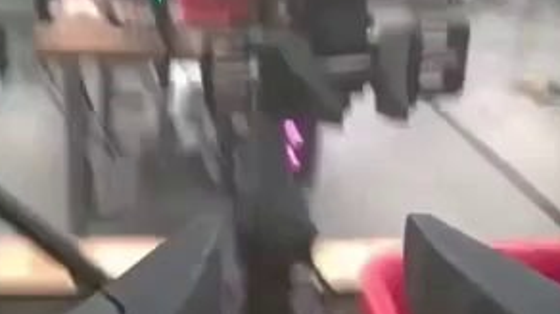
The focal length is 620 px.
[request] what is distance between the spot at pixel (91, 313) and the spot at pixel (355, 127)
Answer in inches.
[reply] 142.4 inches
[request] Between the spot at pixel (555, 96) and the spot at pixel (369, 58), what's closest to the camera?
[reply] the spot at pixel (369, 58)
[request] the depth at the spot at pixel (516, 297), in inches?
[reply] 2.9 inches
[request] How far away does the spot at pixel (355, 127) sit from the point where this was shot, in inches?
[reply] 143.8 inches
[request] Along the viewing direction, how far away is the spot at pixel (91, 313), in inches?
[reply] 2.7 inches
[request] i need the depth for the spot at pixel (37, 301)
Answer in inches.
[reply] 27.9 inches
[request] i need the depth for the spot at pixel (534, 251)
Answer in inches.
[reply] 22.4 inches
